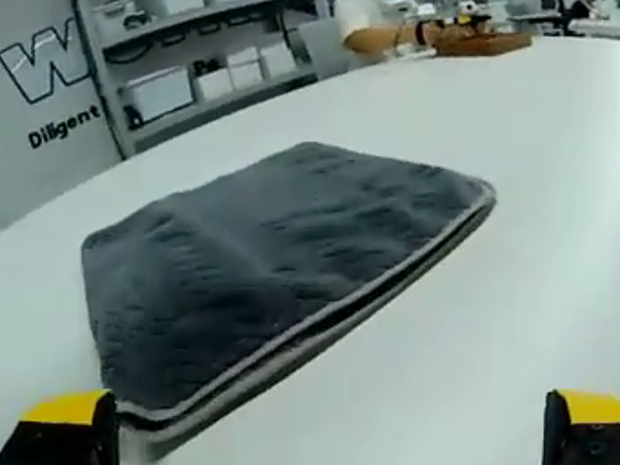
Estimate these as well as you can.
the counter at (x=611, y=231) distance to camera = 0.23 m
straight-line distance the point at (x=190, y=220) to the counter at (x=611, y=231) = 0.38 m
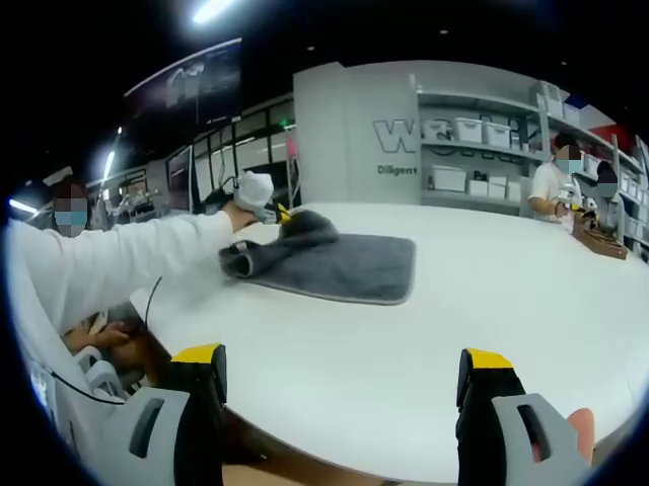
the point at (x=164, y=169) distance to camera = 3.82 m
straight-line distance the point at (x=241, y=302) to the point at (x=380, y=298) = 0.26 m
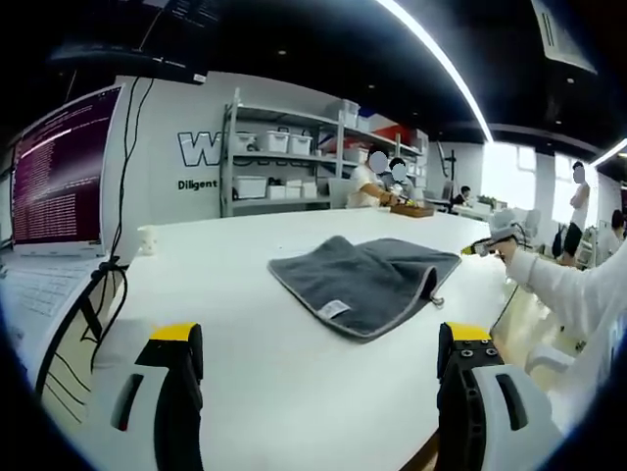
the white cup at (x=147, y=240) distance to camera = 0.48 m
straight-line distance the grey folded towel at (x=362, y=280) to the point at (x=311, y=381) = 0.28 m
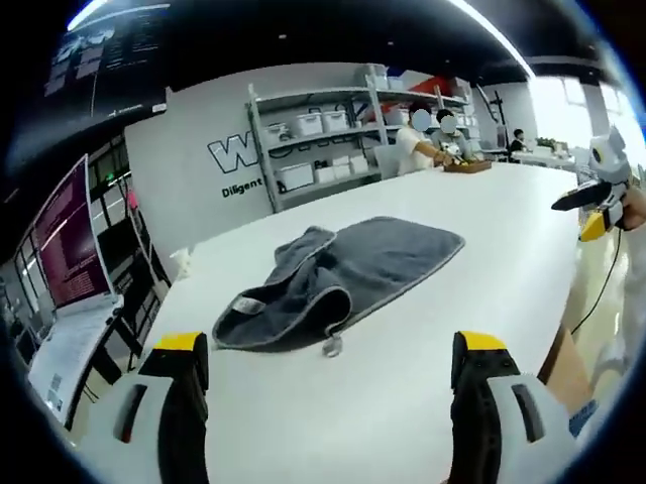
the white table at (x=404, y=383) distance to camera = 0.18 m
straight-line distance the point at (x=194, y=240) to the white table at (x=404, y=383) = 2.83 m
